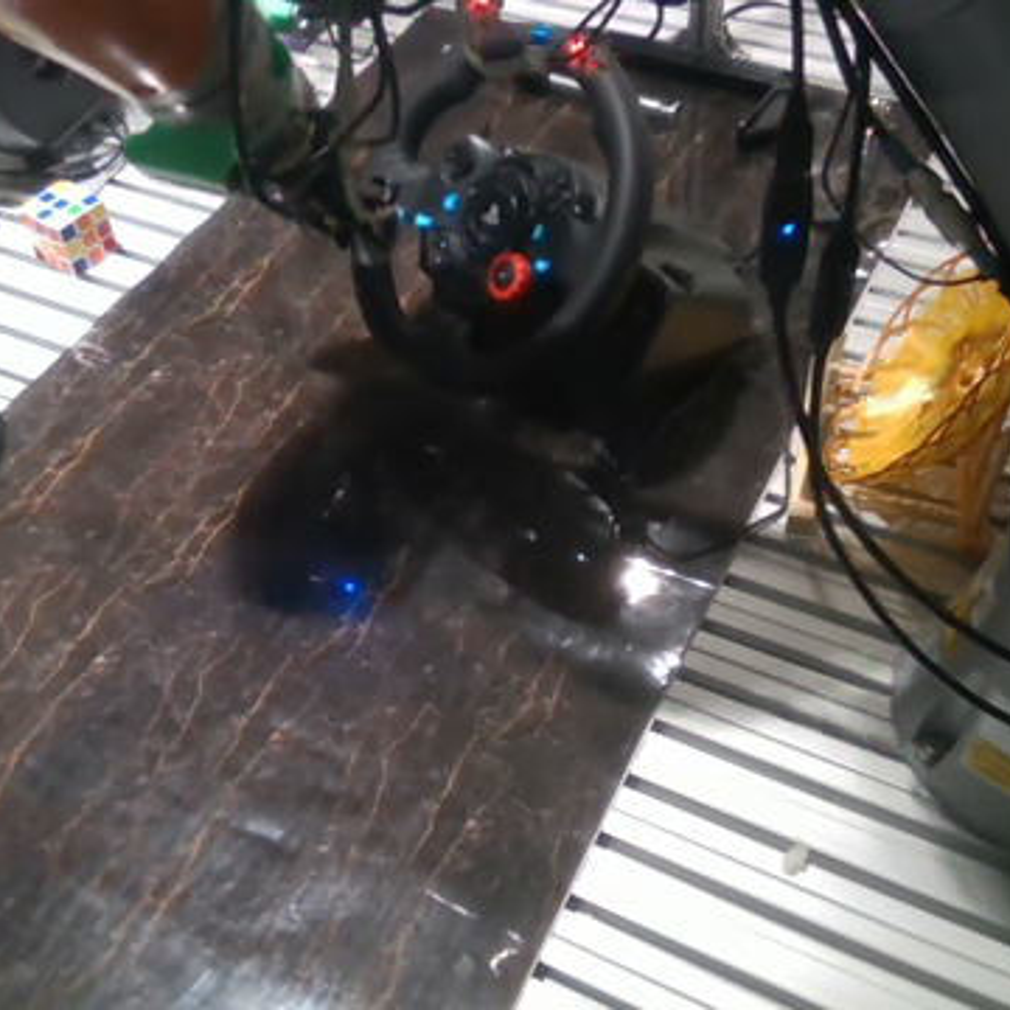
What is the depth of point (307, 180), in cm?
87.0
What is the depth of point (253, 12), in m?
0.74
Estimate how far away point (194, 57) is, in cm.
70.9
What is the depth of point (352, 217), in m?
0.95
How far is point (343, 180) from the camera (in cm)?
89.9
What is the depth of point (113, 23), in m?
0.65
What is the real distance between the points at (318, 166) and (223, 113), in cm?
11.2
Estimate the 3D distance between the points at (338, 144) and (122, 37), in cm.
23.7
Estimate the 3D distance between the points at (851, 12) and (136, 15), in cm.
35.9
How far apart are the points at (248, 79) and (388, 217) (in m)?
0.18
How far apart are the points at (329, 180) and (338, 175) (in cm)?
0.9
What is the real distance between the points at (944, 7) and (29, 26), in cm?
44.7
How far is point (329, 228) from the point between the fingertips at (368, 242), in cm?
3.7
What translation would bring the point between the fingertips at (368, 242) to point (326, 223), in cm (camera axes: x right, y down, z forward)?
-3.0, -1.0, -2.8
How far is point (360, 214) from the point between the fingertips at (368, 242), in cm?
7.3
